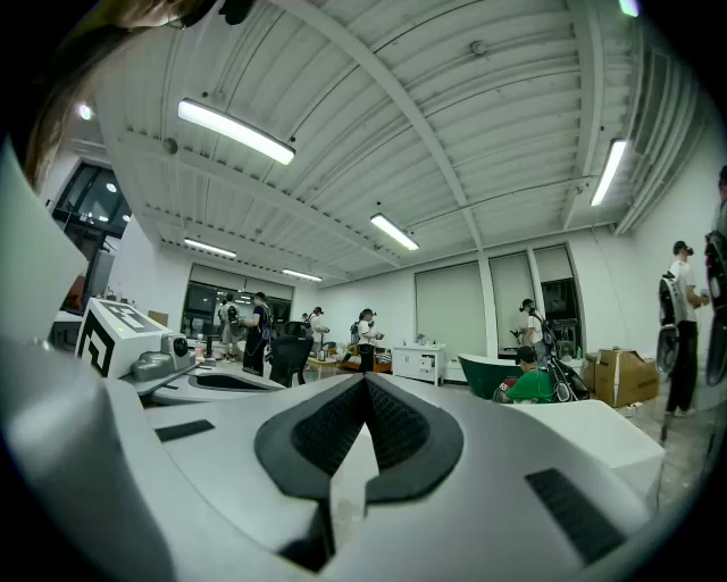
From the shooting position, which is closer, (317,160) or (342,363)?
(317,160)

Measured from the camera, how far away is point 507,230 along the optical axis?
263.4cm

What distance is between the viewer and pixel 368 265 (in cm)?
486.2

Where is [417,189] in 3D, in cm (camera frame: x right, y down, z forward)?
(70.5, -136.4, 209.0)

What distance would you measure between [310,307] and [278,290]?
132.7 centimetres

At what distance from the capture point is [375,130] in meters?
1.330

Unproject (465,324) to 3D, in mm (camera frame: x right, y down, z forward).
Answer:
(2136, 752, 3346)

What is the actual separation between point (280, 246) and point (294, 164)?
96.12 inches

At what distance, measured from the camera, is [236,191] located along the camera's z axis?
204.7cm

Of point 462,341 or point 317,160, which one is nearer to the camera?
point 317,160

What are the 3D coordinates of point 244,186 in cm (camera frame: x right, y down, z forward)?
(-155.9, -132.5, 175.1)

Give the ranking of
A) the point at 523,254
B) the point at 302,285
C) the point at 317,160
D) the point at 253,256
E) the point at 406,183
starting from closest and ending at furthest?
the point at 317,160
the point at 406,183
the point at 523,254
the point at 253,256
the point at 302,285

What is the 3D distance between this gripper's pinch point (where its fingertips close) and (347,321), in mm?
5511

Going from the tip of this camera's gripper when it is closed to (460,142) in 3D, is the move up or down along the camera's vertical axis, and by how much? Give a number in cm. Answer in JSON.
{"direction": "up", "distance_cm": 159.8}

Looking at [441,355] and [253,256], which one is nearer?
[441,355]

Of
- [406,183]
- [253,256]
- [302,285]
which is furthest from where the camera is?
[302,285]

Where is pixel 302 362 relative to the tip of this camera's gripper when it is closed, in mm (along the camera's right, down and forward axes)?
(-653, 709, 1559)

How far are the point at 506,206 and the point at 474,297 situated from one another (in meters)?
1.925

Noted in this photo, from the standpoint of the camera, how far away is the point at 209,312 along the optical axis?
13.680 ft

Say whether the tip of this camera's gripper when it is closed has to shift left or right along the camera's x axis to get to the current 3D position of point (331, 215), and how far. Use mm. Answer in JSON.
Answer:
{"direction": "left", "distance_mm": 573}

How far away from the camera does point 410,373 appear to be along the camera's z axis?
3.198 metres

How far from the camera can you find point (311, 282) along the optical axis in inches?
216.46

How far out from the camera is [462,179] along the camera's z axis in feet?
5.928

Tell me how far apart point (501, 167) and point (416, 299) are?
3.241 meters

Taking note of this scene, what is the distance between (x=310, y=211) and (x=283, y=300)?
394.0cm

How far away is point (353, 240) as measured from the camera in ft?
10.329

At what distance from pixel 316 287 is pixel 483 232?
16.104 ft
